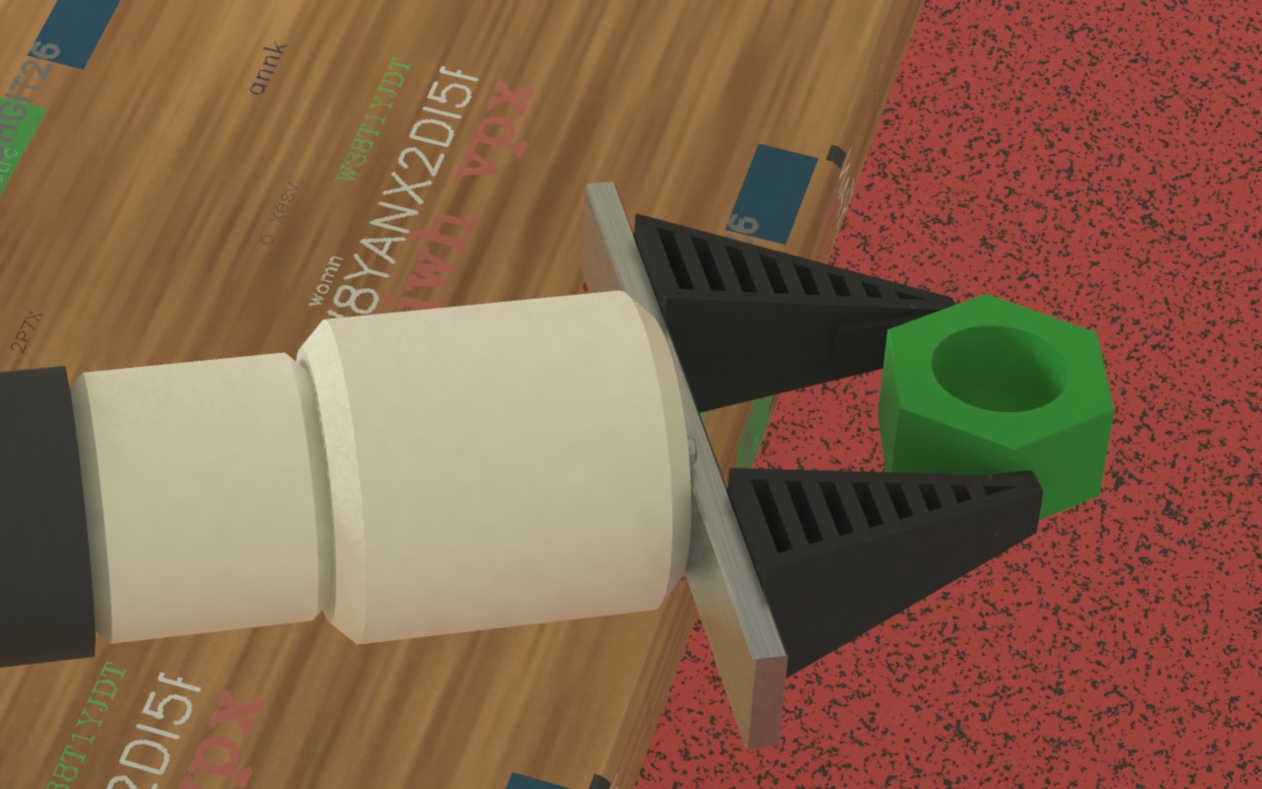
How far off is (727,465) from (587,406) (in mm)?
175

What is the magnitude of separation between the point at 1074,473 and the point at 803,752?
2.729 ft

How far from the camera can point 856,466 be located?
60.46 inches

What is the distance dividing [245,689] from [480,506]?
16.1 centimetres

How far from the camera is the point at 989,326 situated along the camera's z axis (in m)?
0.647

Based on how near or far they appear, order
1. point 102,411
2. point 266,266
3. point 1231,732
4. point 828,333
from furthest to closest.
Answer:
point 1231,732 → point 266,266 → point 828,333 → point 102,411

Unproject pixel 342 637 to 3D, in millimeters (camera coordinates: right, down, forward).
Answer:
(-61, 51, 749)

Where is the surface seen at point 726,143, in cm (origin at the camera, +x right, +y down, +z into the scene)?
(2.2, -5.8, 82.3)

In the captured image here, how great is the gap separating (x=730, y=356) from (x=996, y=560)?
0.868 meters

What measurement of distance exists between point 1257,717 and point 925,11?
0.402m

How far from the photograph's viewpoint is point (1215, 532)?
4.966 feet

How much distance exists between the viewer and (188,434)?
1.952 ft

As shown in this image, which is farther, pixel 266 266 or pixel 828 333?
pixel 266 266

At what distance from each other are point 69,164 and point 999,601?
29.31 inches

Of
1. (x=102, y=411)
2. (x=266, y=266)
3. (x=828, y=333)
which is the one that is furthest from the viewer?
(x=266, y=266)

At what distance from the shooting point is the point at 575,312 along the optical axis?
2.020ft

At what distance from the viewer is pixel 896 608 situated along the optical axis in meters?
0.614

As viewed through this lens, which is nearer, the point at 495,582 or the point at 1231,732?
the point at 495,582

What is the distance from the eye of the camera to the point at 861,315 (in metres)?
0.654

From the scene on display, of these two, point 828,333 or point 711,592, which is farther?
point 828,333

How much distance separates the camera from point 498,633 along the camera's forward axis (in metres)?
0.749

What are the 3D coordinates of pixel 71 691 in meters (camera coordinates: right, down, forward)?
(-0.117, 0.062, 0.742)

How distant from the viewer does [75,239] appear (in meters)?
0.810
